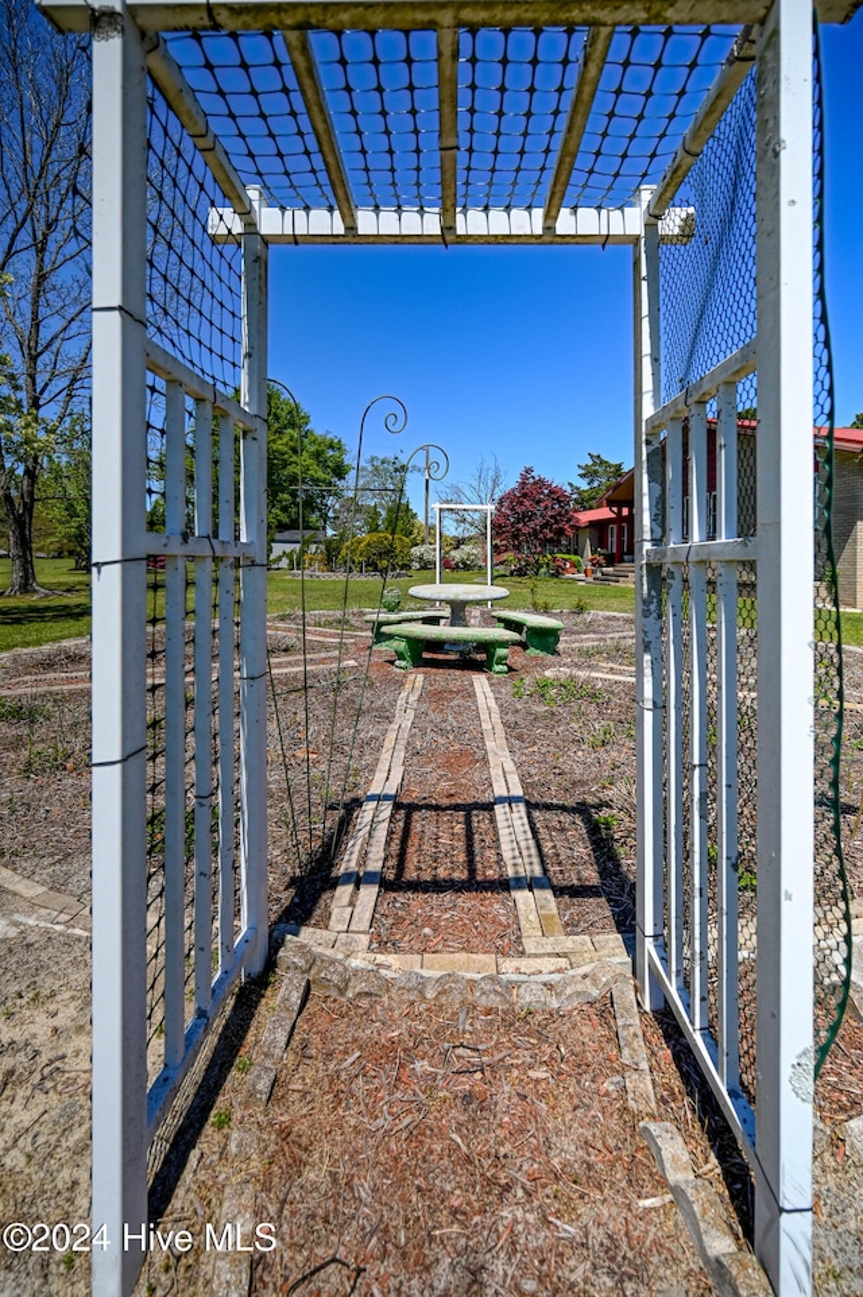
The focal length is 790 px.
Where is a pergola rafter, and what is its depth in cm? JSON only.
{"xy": [577, 122], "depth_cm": 176.1}
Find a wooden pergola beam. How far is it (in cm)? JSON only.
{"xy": [448, 120], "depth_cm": 175.4}
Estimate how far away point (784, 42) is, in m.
1.516
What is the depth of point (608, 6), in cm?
155.1
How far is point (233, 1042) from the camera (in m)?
1.943
